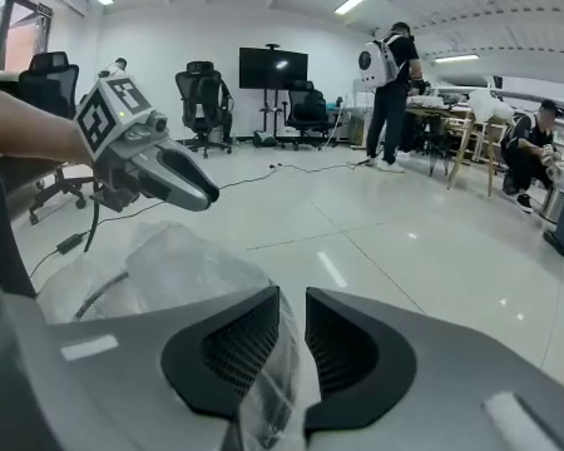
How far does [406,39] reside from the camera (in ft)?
3.407

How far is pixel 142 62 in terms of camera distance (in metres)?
2.134

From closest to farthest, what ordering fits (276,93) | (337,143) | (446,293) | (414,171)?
(446,293) < (414,171) < (276,93) < (337,143)

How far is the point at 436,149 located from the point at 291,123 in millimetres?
3286

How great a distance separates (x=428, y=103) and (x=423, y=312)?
6.934 feet

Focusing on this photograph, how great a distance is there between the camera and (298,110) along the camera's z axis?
111.41 inches

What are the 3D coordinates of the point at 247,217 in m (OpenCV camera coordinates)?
(-0.162, -0.037, 0.879)

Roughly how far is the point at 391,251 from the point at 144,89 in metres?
4.172

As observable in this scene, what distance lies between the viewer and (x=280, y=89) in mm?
2758

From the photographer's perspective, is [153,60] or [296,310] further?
[153,60]

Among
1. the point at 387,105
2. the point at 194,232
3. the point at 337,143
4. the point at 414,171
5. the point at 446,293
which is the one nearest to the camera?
the point at 446,293

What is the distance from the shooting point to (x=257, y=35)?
2.429 meters

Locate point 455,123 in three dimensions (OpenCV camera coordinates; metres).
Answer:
(3.924, -2.186, 2.864)

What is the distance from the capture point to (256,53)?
234.7 centimetres

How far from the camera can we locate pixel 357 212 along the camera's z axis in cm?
93.1

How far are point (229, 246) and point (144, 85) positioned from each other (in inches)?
148.04

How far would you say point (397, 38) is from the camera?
1069 mm

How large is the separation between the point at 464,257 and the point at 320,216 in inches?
26.35

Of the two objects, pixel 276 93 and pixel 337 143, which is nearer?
pixel 276 93

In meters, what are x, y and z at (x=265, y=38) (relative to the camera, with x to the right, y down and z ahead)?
(-0.376, -3.427, 2.482)

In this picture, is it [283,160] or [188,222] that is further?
[283,160]

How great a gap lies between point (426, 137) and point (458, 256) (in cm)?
383.9

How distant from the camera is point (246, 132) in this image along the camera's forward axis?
329.6 cm
